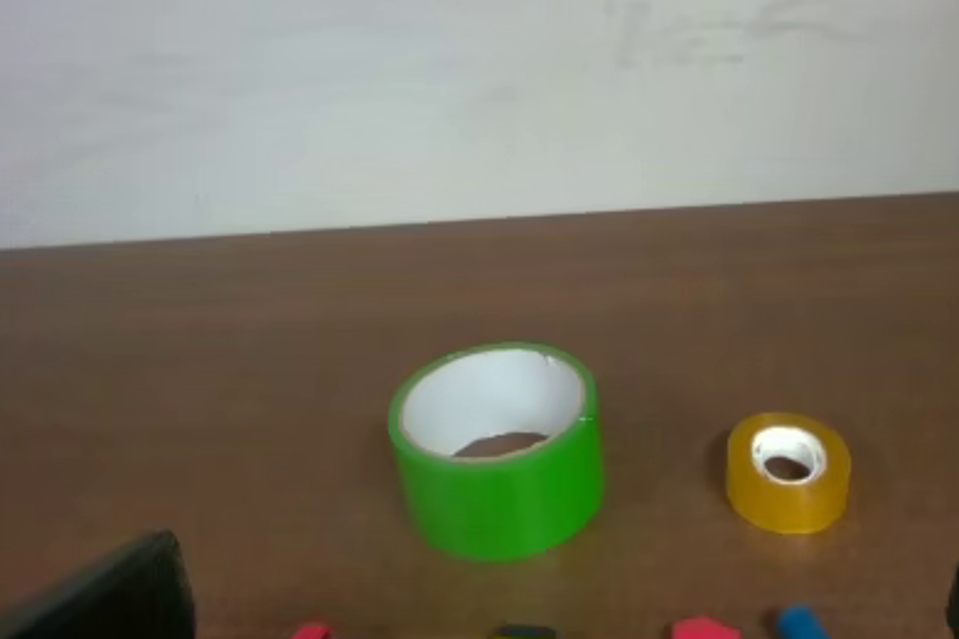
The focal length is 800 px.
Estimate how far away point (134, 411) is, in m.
0.446
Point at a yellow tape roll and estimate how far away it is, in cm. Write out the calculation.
Pixel: (785, 455)
Endpoints: (729, 473), (849, 473)
Span in pixels = 849 - 729 = 120 px
Real span: about 4.9 cm
Depth = focal length * real span / span in pixels = 800 * 4.9 / 120 = 32.7 cm
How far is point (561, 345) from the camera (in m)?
0.469
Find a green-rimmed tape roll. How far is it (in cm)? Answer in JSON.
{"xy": [500, 505], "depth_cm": 31.3}
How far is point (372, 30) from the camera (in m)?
0.573
